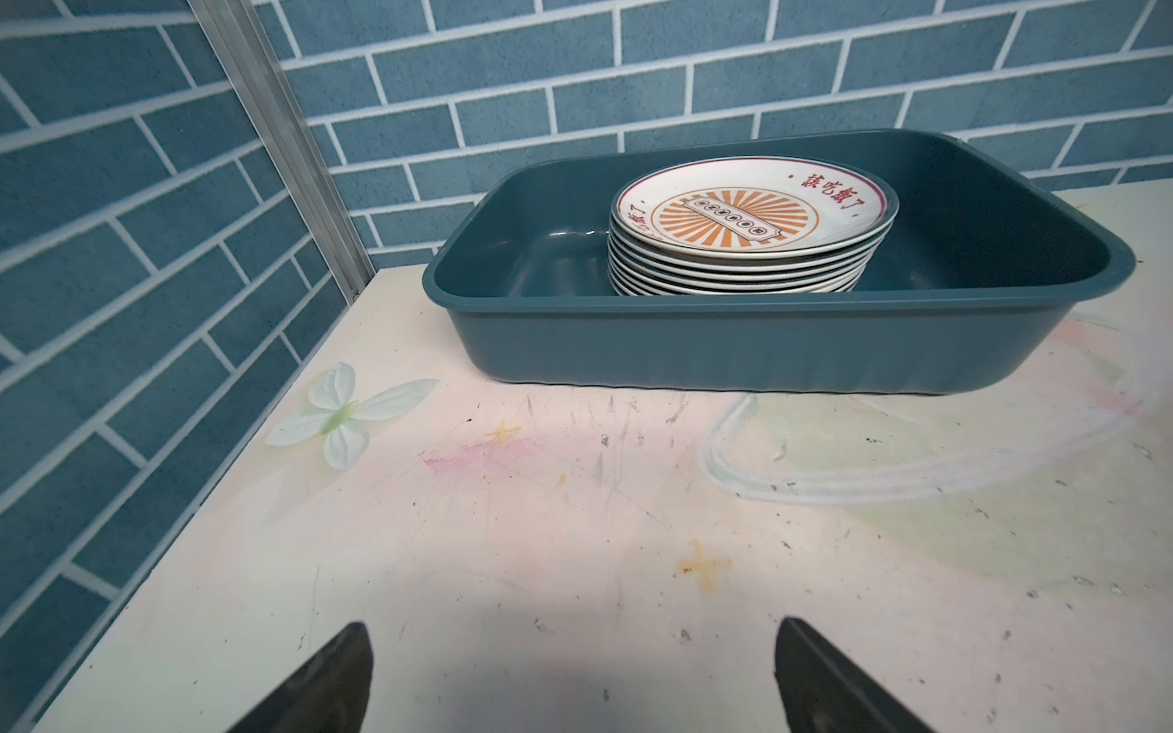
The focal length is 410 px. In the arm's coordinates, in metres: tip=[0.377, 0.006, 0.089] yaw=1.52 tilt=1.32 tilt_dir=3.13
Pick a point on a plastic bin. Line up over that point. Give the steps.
Plastic bin: pixel (987, 261)
Where the gripper would land: below the picture
Gap right in the picture ~ 0.263 m
Gap up in the picture ~ 0.211 m
Picture right, in the arm's axes = (cos(yaw), sin(yaw)) = (cos(1.52), sin(1.52)) = (0.051, 0.999)
Picture up, in the arm's axes = (-sin(yaw), cos(yaw)) = (-0.999, 0.051)
Move = gap right * picture right + gap up * picture up = 0.263 * (0.051, 0.999) + 0.211 * (-0.999, 0.051) = (-0.197, 0.273) m
Goal = tip + move = (0.377, 0.006) + (-0.197, 0.273) = (0.180, 0.279) m
Distance to move = sqrt((-0.197)**2 + 0.273**2) = 0.337 m
Already lined up (within 0.02 m)? 0.337 >= 0.02, so no
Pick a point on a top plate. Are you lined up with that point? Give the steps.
Top plate: pixel (723, 204)
Where the gripper would land: below the picture
Gap right in the picture ~ 0.119 m
Gap up in the picture ~ 0.292 m
Picture right, in the arm's axes = (cos(yaw), sin(yaw)) = (cos(1.52), sin(1.52)) = (0.051, 0.999)
Picture up, in the arm's axes = (-sin(yaw), cos(yaw)) = (-0.999, 0.051)
Move = gap right * picture right + gap up * picture up = 0.119 * (0.051, 0.999) + 0.292 * (-0.999, 0.051) = (-0.286, 0.134) m
Goal = tip + move = (0.377, 0.006) + (-0.286, 0.134) = (0.091, 0.140) m
Distance to move = sqrt((-0.286)**2 + 0.134**2) = 0.316 m
Lined up (within 0.02 m)? 0.316 >= 0.02, so no
